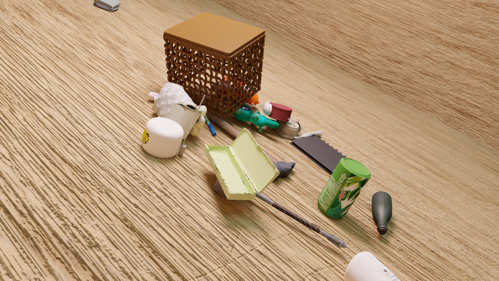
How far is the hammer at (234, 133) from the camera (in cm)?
107.1
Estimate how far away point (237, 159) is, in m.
0.790
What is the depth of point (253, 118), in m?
1.170
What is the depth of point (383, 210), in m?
0.949
